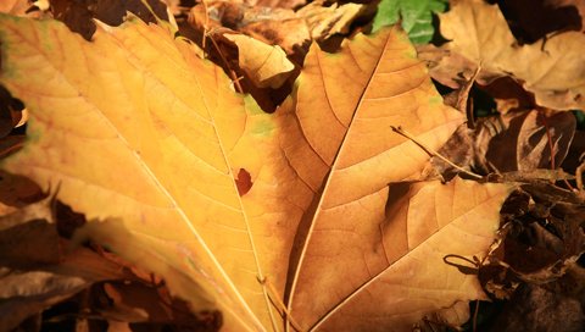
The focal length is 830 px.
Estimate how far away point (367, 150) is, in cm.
29.2
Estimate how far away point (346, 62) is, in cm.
29.9
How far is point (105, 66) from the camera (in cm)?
26.8
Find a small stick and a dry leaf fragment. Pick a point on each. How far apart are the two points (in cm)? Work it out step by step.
Small stick: pixel (433, 151), depth ≈ 29.7 cm
Dry leaf fragment: pixel (262, 61), depth ≈ 33.4 cm
Offset in the image plane ≈ 7.3 cm
Depth offset = 33.4 - 29.7 = 3.7 cm
Straight-line distance = √(offset in the image plane² + depth offset²) = √(7.3² + 3.7²) = 8.2 cm
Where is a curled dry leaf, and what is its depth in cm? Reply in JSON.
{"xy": [510, 144], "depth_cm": 34.7}
